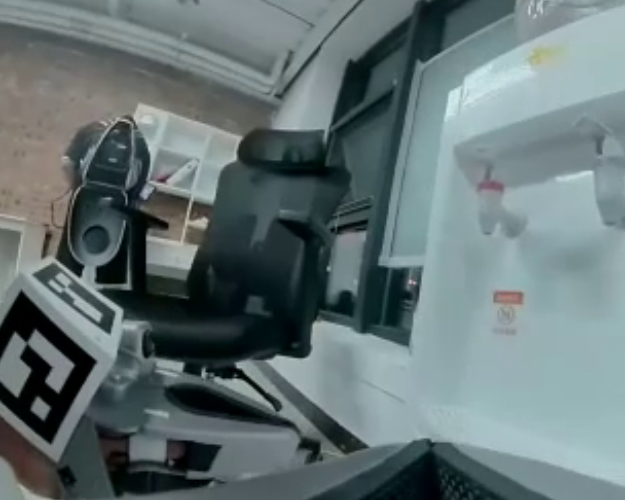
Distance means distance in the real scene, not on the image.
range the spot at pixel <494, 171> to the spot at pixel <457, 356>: 0.20 m.
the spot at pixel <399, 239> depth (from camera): 1.51 m.
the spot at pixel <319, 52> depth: 2.59 m.
